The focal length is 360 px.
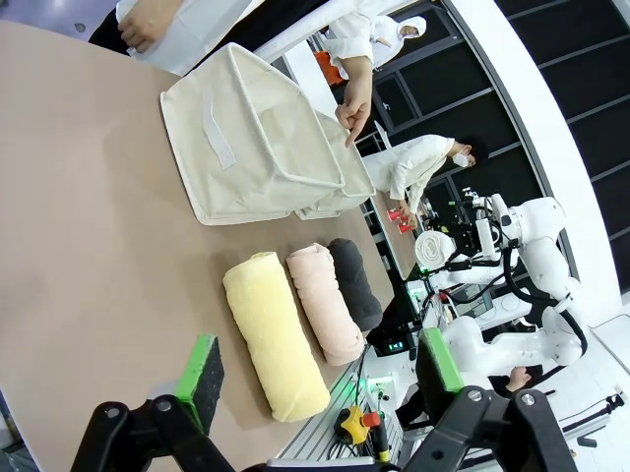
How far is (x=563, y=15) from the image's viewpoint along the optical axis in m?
3.199

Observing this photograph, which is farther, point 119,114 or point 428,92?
point 428,92

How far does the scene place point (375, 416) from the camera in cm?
82.8

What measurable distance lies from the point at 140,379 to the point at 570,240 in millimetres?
4888

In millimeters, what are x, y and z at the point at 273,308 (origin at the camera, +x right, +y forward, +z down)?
(-50, 429, 82)

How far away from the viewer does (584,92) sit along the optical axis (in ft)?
11.097

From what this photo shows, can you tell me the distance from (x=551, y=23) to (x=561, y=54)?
1.538 feet

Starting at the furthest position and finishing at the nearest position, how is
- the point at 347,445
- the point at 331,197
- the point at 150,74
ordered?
the point at 347,445 > the point at 331,197 > the point at 150,74

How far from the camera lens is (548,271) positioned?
27.11 inches

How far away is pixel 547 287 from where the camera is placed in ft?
2.299

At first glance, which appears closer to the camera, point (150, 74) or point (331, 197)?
point (150, 74)

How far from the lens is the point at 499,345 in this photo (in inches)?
35.56

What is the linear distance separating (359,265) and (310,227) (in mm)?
136

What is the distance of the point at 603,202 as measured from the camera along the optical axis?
3488 millimetres

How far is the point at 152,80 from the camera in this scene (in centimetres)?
46.0

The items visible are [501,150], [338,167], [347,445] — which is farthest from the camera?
[501,150]

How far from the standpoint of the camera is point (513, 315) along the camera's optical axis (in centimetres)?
407.2

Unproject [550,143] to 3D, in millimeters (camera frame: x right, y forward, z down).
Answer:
(3026, 3739, -1262)

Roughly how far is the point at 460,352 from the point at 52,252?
100.5 centimetres

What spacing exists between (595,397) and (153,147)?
3691 mm

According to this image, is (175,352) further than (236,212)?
No

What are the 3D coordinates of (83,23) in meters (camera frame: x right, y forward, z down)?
(-1.215, 1.333, -1.150)

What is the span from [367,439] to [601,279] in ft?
14.598
